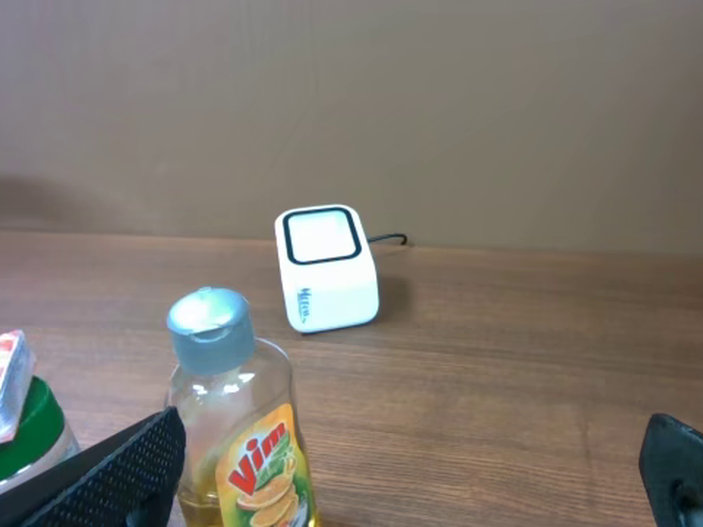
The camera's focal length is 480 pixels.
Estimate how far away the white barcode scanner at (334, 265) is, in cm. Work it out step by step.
Actual span ~ 8.7 cm
Opposite edges: (282, 274), (373, 260)
Apparent span = sqrt((373 - 282)**2 + (274 - 260)**2) = 92 px
Depth = focal length * actual span / apparent span = 480 * 8.7 / 92 = 45.4 cm
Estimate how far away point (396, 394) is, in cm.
38.1
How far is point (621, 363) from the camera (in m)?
0.41
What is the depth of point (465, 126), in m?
0.57
